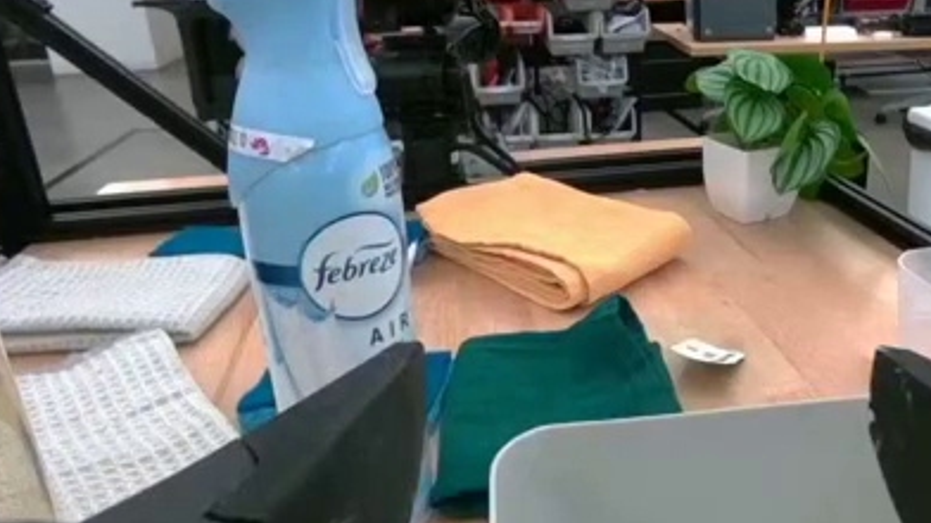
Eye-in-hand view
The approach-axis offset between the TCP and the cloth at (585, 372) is 27.1 cm.
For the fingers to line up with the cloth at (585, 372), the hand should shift 0.7 cm left.
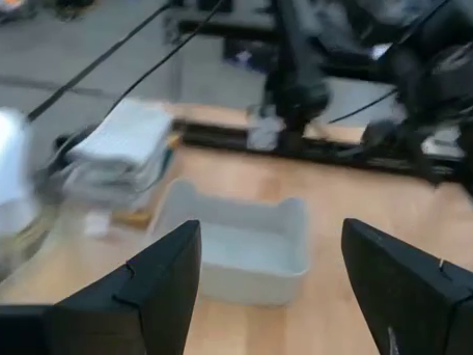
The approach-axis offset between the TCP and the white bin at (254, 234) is 36.0 cm.
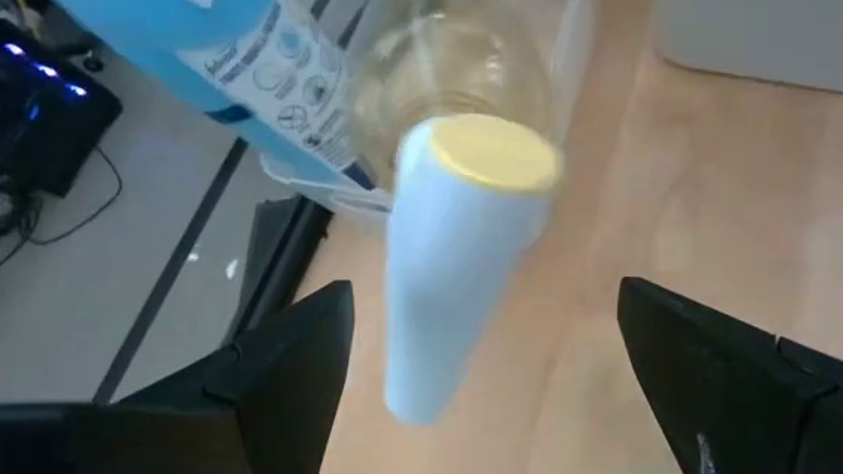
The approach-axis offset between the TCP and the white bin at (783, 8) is 13.0 cm.
